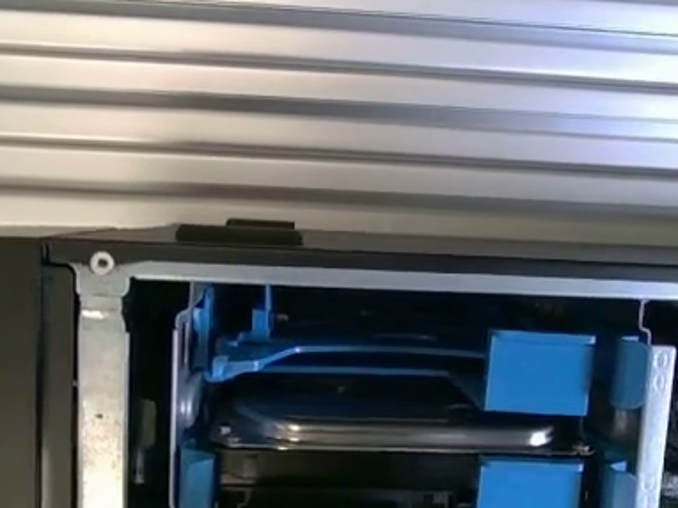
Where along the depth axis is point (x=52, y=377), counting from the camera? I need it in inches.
5.9 in.
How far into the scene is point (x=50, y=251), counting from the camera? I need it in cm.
14.8 cm.
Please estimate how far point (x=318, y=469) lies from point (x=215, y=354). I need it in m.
0.044 m.
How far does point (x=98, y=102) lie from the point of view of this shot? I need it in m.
0.316 m.
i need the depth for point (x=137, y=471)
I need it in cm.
15.9 cm.
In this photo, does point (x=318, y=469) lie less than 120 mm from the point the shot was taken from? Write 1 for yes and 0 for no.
0
